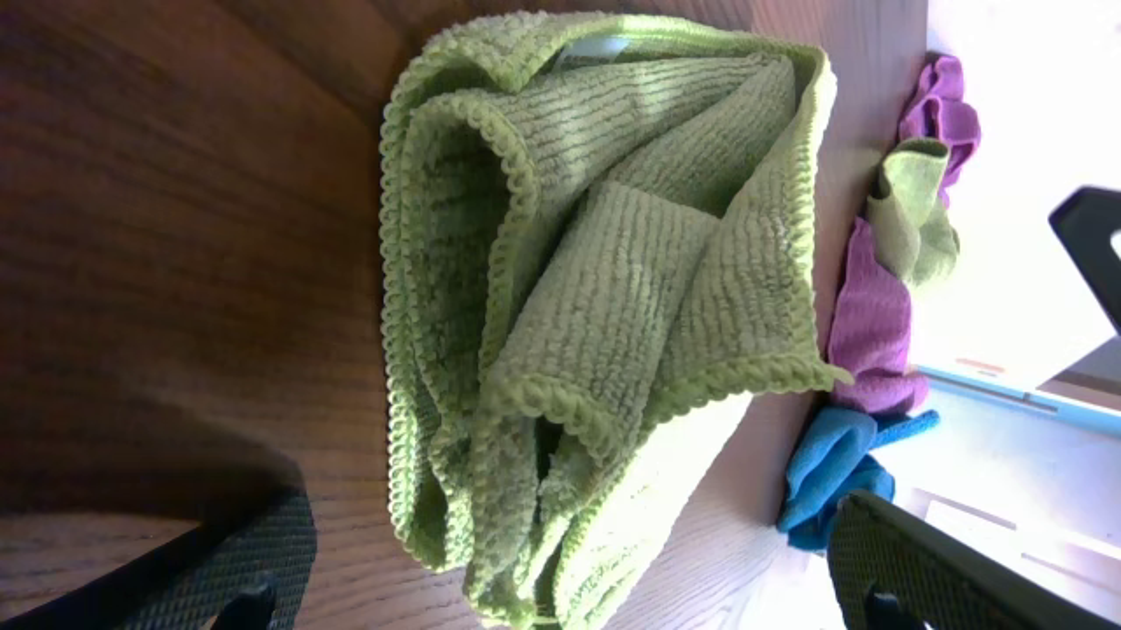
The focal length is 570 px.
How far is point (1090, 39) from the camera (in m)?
0.48
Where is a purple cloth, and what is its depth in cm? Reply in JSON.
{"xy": [869, 338], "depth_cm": 48.5}
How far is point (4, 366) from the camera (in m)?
0.06
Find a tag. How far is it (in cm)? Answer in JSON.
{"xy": [592, 51], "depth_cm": 10.6}
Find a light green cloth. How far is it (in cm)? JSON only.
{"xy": [916, 237], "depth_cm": 47.2}
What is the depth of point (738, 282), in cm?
8.6
